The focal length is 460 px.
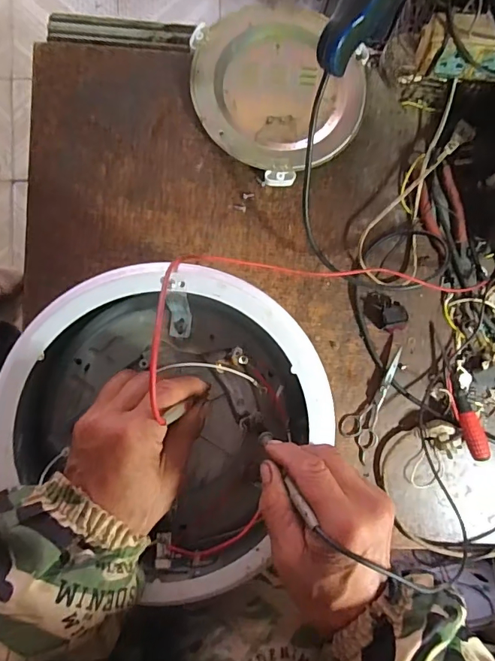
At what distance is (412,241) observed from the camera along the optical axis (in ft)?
1.835

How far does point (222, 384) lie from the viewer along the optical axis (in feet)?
1.342

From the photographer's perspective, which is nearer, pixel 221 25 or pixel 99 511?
pixel 99 511

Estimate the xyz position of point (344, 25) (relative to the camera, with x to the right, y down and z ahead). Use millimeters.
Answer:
(81, -253, 384)

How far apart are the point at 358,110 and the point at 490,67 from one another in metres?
0.149

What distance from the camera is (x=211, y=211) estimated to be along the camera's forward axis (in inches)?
21.50

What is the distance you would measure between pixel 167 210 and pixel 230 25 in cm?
23.3

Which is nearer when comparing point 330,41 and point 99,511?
point 99,511

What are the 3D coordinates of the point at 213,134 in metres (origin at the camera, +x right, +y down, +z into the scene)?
(-0.038, -0.226, 0.537)

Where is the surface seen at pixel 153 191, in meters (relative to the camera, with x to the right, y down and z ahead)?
(-0.108, -0.161, 0.542)

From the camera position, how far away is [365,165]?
0.558 metres

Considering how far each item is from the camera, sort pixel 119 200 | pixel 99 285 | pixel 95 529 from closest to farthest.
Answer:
pixel 95 529
pixel 99 285
pixel 119 200

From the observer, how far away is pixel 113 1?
1.312 metres

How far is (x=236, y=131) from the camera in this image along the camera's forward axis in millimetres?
545

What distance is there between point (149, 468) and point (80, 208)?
344 millimetres

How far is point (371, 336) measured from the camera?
0.552 meters

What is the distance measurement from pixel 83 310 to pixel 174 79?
0.347 m

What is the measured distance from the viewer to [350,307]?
551mm

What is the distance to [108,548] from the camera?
11.40 inches

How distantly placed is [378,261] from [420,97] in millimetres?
207

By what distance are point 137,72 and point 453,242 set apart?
423 mm

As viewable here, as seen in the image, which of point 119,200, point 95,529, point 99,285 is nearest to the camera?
point 95,529

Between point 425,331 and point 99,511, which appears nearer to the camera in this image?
point 99,511
